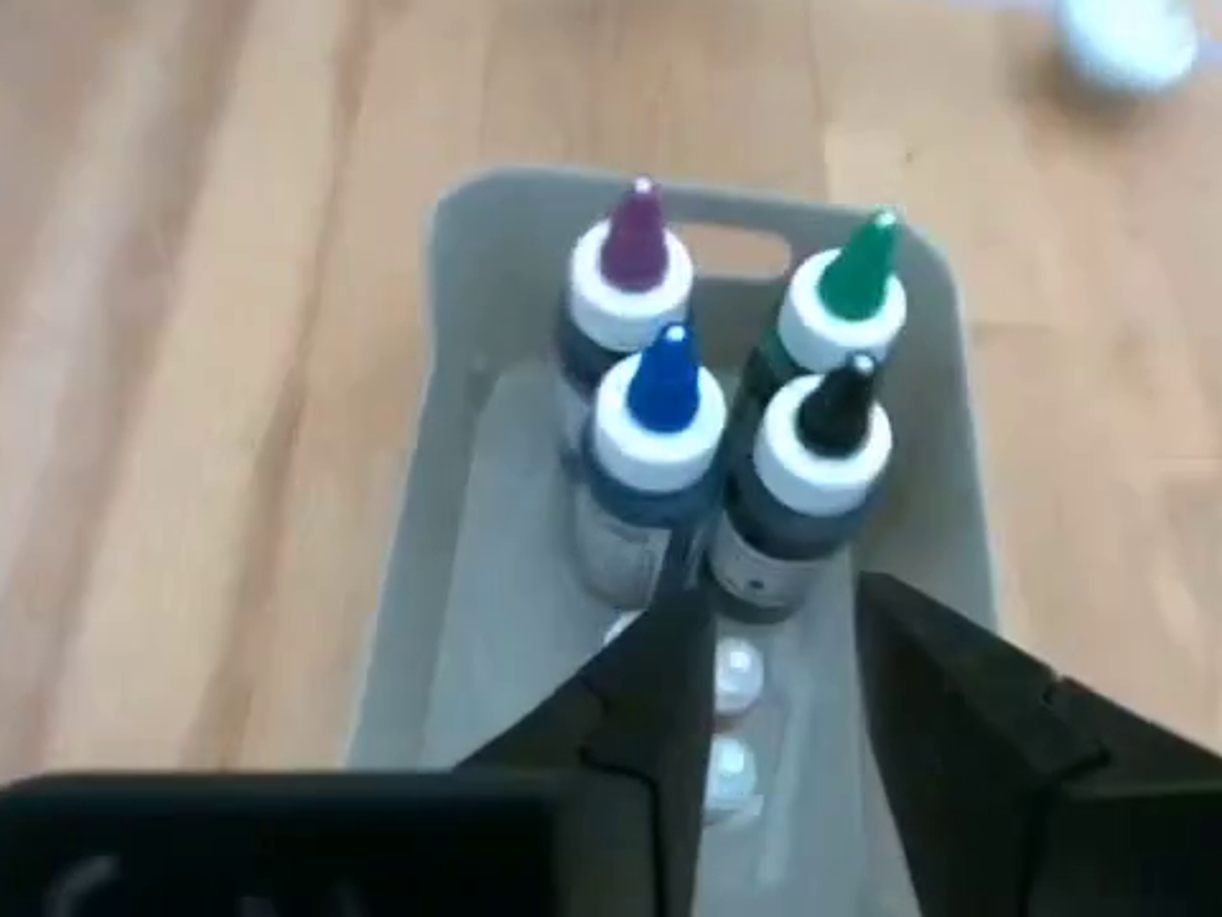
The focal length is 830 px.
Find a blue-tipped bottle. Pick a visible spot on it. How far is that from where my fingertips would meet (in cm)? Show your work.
Where the fingertips would meet: at (786, 604), depth ~ 10.9 cm
Blue-tipped bottle: at (647, 487), depth ~ 17.1 cm
Ahead = object depth - fingertip depth = 17.1 - 10.9 = 6.2 cm
Right of the fingertips ~ -2.2 cm
Down from the fingertips ~ -1.3 cm
Distance = sqrt(ahead**2 + right**2 + down**2) = sqrt(6.2**2 + (-2.2)**2 + (-1.3)**2) = 6.7 cm
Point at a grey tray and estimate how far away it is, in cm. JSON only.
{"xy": [490, 625], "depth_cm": 23.8}
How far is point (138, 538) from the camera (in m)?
0.23
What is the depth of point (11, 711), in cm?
21.2
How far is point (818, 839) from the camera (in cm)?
22.5
